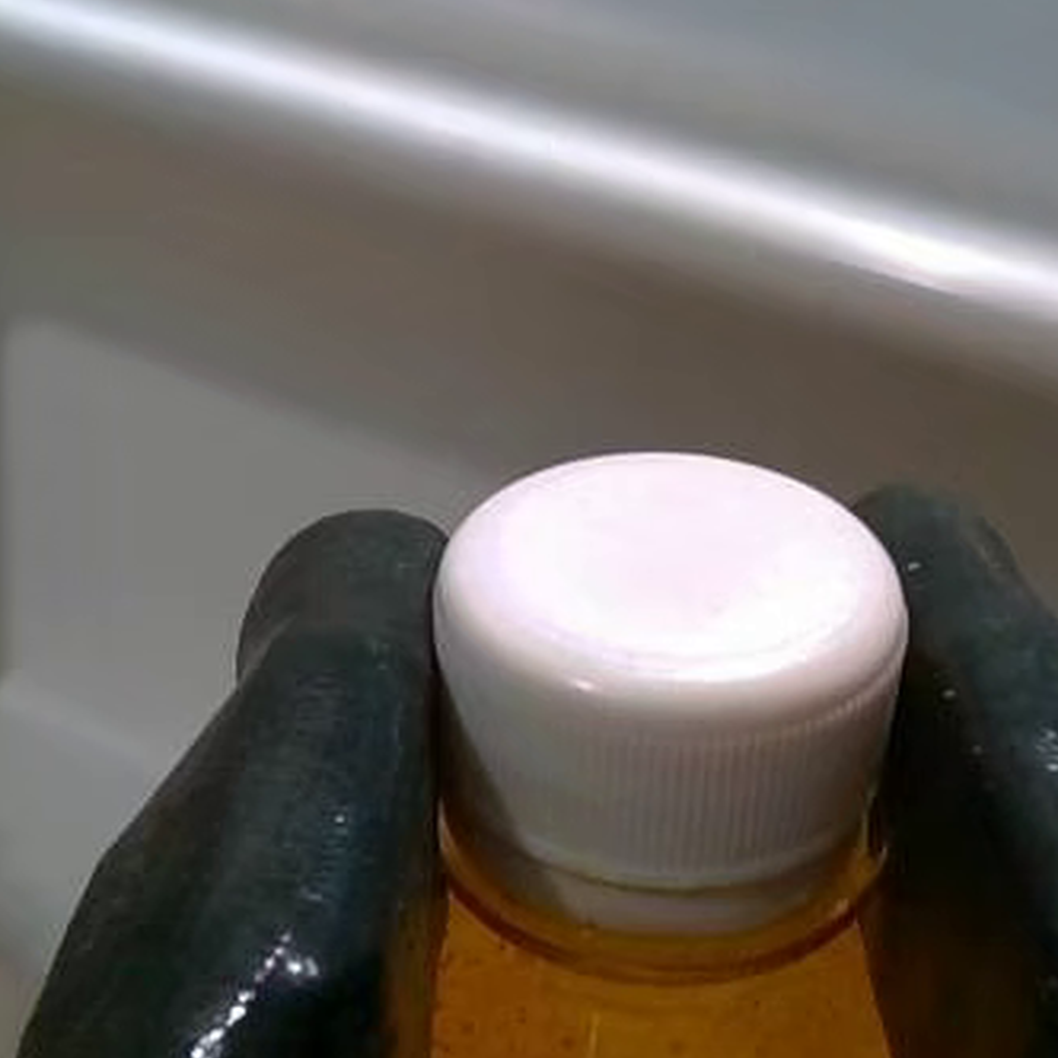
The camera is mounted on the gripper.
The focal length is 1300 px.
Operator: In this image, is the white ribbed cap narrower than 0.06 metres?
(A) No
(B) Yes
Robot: (B) Yes
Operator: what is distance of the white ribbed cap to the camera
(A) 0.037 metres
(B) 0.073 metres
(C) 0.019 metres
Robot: (B) 0.073 metres
